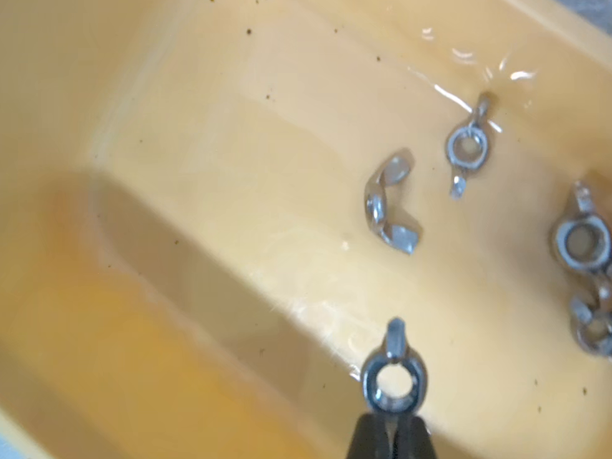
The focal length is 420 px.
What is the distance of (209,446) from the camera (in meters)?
0.16

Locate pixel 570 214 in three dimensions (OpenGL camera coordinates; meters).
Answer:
(0.093, 0.005, -0.134)

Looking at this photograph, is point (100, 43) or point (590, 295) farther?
point (100, 43)

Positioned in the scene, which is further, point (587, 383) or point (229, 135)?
point (229, 135)

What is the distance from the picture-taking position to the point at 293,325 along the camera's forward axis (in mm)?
177

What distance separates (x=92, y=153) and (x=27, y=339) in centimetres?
7.4

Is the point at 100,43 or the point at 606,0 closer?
the point at 606,0

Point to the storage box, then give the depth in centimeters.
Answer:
[12, 47], 15.4 centimeters

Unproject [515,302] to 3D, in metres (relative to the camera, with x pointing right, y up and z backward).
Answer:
(0.078, -0.026, -0.147)

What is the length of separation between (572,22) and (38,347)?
17.9cm

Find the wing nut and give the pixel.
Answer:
(389,384)

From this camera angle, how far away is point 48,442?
5.34 inches

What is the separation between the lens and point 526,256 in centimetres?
14.4

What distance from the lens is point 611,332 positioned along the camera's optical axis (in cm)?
13.2

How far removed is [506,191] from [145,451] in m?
0.14

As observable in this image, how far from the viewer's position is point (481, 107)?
0.463ft

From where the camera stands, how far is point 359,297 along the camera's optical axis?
0.17 m

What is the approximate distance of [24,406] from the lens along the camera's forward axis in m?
0.14

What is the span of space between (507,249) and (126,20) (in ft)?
0.55
